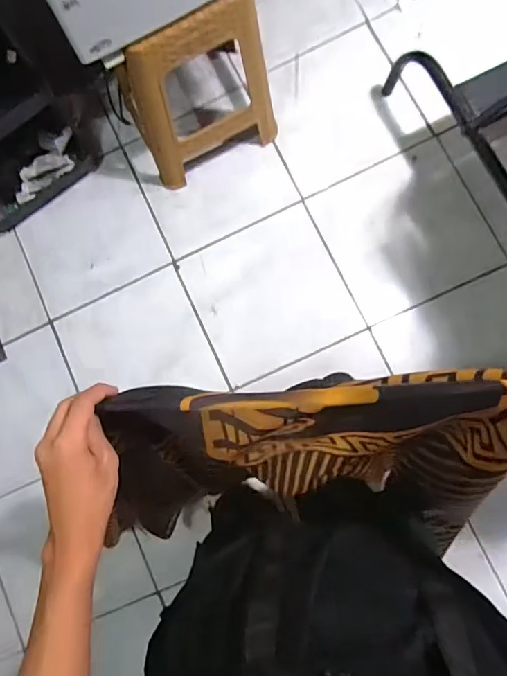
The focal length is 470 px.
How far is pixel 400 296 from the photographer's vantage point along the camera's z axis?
1.274 m

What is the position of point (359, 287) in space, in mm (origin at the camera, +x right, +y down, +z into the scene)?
(278, -134, 1294)

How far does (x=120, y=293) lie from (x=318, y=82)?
33.08 inches

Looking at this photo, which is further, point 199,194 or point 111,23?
point 199,194

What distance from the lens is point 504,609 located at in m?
1.178

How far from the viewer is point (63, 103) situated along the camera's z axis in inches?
45.95

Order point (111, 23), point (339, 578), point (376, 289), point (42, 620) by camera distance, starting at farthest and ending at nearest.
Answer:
point (376, 289) → point (111, 23) → point (339, 578) → point (42, 620)

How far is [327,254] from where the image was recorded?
131.0 centimetres

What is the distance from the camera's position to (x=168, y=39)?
91.2 centimetres

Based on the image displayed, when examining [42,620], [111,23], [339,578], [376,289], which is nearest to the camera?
[42,620]

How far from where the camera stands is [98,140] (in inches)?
54.39

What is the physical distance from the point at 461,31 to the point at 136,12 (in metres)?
0.935

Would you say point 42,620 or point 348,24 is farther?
point 348,24

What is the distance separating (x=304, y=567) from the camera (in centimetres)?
41.4

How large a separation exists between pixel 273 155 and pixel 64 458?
3.841ft

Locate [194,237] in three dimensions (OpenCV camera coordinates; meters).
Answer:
(-0.170, -0.285, 1.334)

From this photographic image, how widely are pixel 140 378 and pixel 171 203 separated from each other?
0.513 m

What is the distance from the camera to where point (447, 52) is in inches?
51.94

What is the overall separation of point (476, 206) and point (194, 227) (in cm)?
76.1

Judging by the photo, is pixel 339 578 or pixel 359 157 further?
pixel 359 157

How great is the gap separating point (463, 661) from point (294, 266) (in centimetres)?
107.1

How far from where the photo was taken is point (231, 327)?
1314mm

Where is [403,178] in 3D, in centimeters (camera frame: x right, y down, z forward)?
(40.2, -43.3, 133.1)
